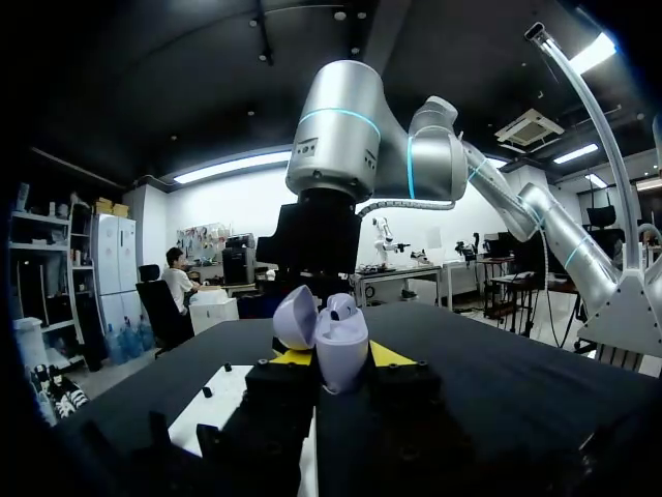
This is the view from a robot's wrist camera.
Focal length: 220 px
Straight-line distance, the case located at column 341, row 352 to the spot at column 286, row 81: 3.2 m.
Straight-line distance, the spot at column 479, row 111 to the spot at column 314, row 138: 4.0 m.
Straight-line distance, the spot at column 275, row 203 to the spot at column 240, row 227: 0.7 m.
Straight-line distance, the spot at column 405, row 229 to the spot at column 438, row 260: 0.8 m.
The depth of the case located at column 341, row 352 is 0.1 m.
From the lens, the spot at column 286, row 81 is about 2.0 m away.
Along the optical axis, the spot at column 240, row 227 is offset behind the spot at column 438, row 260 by 0.4 m.
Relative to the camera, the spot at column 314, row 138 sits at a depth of 0.2 m.
